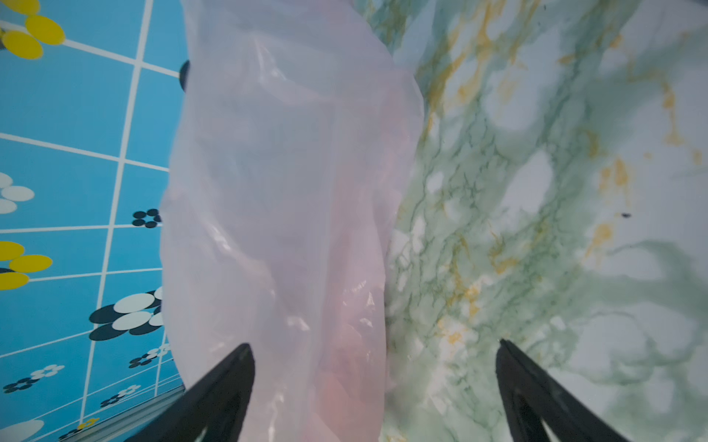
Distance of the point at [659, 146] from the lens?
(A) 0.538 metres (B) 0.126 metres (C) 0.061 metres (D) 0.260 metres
(B)
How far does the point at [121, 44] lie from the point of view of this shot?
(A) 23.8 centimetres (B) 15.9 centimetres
(A)
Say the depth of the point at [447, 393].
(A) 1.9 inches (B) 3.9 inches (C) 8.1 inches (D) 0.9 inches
(C)
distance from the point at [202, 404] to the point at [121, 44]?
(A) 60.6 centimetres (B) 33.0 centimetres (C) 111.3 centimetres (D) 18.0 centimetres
(B)
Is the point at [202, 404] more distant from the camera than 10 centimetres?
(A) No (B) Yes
(A)
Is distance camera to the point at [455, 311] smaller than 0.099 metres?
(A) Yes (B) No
(B)
